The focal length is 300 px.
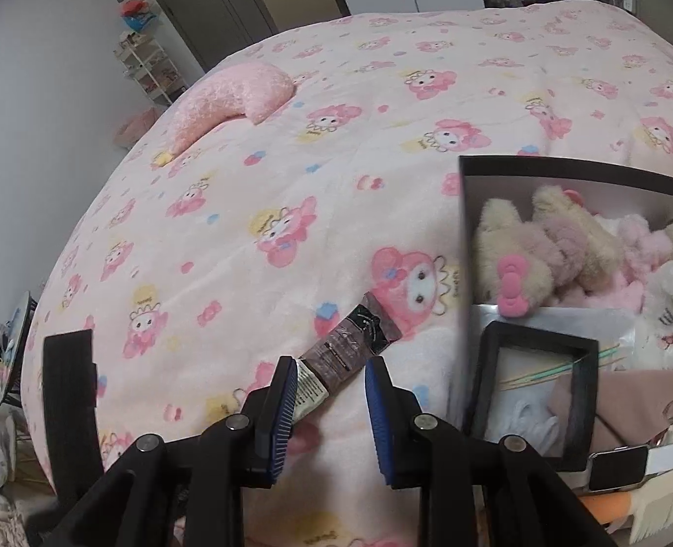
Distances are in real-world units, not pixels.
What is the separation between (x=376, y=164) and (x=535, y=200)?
18.8cm

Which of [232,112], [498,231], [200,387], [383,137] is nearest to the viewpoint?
[498,231]

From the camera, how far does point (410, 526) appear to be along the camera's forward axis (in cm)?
14.7

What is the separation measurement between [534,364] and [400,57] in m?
0.617

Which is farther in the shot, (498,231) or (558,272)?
(498,231)

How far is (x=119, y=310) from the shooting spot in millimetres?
344

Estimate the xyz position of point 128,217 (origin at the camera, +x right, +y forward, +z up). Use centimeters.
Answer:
(-41.2, 49.2, 11.6)

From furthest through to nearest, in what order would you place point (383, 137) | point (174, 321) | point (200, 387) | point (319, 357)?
point (383, 137)
point (174, 321)
point (200, 387)
point (319, 357)

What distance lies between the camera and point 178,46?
1842 mm

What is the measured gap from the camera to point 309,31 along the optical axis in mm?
772

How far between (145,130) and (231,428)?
2.241 m

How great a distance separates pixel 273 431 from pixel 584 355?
15.2 cm

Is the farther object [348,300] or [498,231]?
[348,300]

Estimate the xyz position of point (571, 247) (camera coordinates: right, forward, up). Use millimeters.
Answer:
(137, 136, 17)

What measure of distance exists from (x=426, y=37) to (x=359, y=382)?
745 mm

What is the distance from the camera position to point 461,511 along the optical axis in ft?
0.147

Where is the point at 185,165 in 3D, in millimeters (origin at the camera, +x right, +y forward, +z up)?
(-297, 521, 217)

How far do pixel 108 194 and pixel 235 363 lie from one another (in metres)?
0.723

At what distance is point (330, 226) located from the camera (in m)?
0.295

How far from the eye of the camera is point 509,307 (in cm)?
14.2

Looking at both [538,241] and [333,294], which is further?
[333,294]

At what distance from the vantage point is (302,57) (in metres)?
0.675

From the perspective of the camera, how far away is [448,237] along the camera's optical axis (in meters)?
0.254
